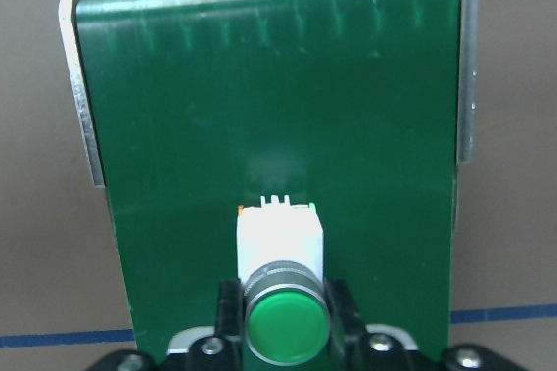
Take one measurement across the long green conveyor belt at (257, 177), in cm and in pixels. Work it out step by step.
Physical size ≈ 14.8 cm
Edge pixels: (106, 192), (454, 158)
Size in the image = sqrt((454 - 106)^2 + (192 - 158)^2) = 350 px
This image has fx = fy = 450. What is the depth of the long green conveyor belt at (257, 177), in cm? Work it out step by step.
Depth = focal length * physical size / size in the image = 450 * 14.8 / 350 = 19.0 cm
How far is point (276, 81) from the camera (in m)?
0.183
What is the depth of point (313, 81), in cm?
18.2
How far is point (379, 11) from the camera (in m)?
0.173
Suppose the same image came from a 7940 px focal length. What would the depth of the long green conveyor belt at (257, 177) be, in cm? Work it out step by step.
Depth = focal length * physical size / size in the image = 7940 * 14.8 / 350 = 335.7 cm
